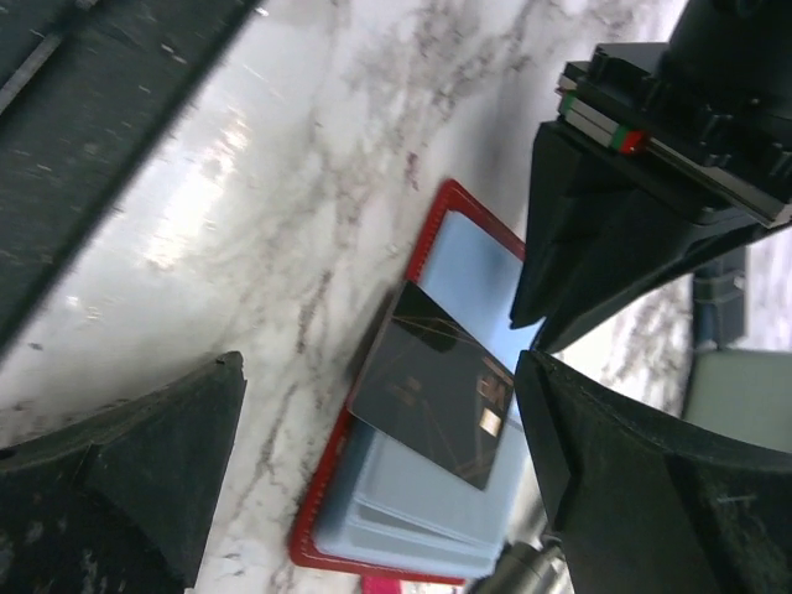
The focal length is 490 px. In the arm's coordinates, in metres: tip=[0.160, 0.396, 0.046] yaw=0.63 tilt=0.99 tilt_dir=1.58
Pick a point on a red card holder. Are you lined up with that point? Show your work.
Red card holder: at (452, 198)
Spot straight below the gripper: (322, 347)
Gap right in the image: about 0.059 m
Gap up in the image: about 0.054 m
Image right, in the arm's axes = (cos(yaw), sin(yaw)) = (cos(0.63), sin(0.63)) = (0.808, 0.589)
Image up, in the arm's axes = (-sin(yaw), cos(yaw)) = (-0.589, 0.808)
Move = gap right * image right + gap up * image up = 0.059 * (0.808, 0.589) + 0.054 * (-0.589, 0.808) = (0.016, 0.078) m
Target = tip + move = (0.160, 0.396) + (0.016, 0.078) = (0.176, 0.474) m
Length of the move = sqrt(0.016^2 + 0.078^2) = 0.080 m
Lined up (within 0.02 m)? 0.080 >= 0.02, so no
